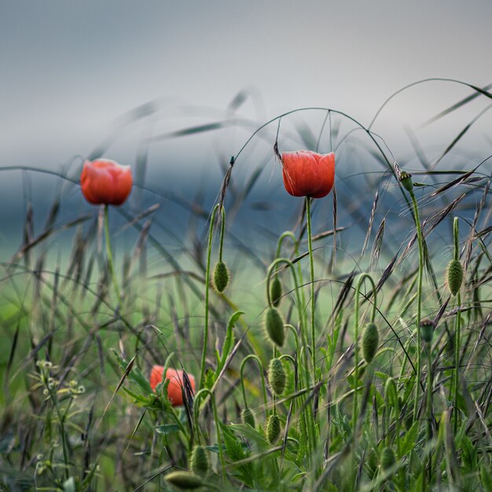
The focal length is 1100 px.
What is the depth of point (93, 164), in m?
0.898
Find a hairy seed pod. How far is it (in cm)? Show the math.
Pixel: (277, 376)
Endpoints: (274, 358), (278, 395)
Apparent size = sqrt((278 - 274)**2 + (395 - 358)**2) = 37 px
Physical size ~ 2.1 cm
Depth = focal length * physical size / apparent size = 1100 * 2.1 / 37 = 62.4 cm
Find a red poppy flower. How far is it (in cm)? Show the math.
Pixel: (308, 173)
Endpoints: (282, 168), (334, 178)
Apparent size = sqrt((334 - 282)**2 + (178 - 168)**2) = 53 px
Physical size ~ 3.4 cm
Depth = focal length * physical size / apparent size = 1100 * 3.4 / 53 = 70.6 cm
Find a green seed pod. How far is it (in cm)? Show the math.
Pixel: (274, 326)
Endpoints: (269, 307), (280, 346)
Apparent size = sqrt((280 - 269)**2 + (346 - 307)**2) = 41 px
Physical size ~ 2.2 cm
Depth = focal length * physical size / apparent size = 1100 * 2.2 / 41 = 59.0 cm
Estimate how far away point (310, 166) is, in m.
0.699
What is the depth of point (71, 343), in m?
0.913
